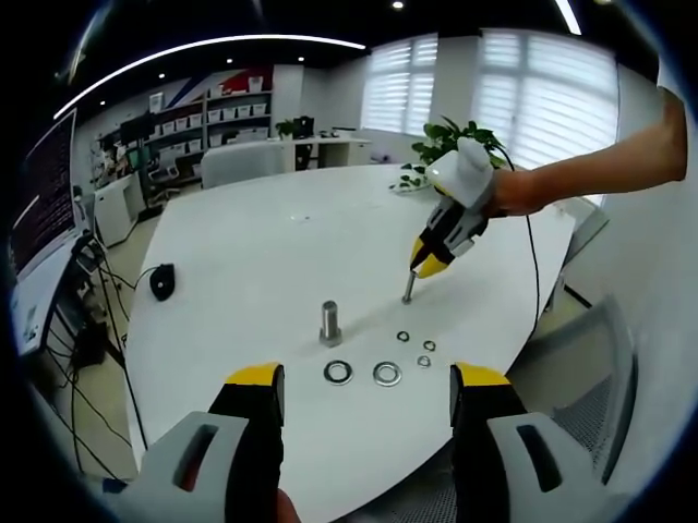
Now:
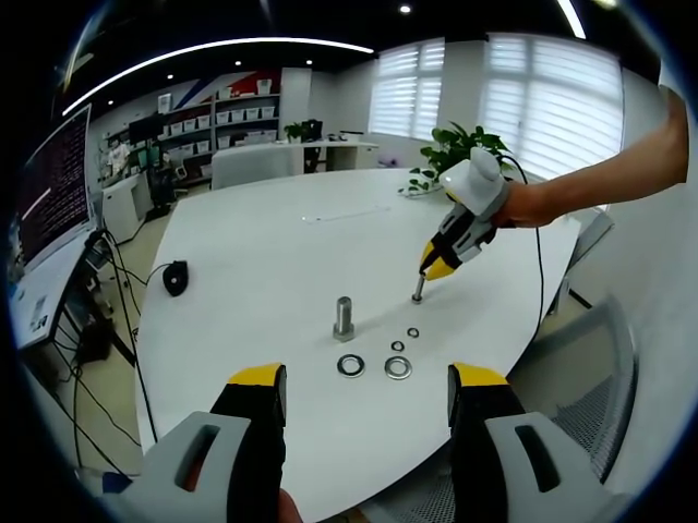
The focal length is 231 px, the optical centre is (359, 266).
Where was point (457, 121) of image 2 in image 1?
[450, 116]
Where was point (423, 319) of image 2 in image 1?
[414, 321]
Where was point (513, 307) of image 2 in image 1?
[507, 307]
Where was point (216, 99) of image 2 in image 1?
[207, 97]
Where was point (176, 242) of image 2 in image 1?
[164, 245]
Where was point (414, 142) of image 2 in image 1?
[407, 137]
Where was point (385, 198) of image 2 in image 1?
[375, 195]
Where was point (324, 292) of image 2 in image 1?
[311, 295]
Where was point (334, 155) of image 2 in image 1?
[326, 151]
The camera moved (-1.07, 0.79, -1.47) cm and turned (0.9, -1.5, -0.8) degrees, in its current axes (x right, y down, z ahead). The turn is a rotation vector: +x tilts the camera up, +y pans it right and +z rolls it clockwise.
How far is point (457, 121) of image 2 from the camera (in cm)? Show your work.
Same point in image 1: (450, 116)
Lens distortion: too large to triangulate
Estimated depth ≈ 241.7 cm
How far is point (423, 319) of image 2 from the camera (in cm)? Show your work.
Same point in image 1: (414, 321)
Lens distortion: small
With the camera's turn undone = (414, 321) rotated by (-0.9, 1.5, 0.8) degrees = (420, 326)
Shift in y = 326 - 319 = 7 px, too small to triangulate
Estimated depth ≈ 36.1 cm
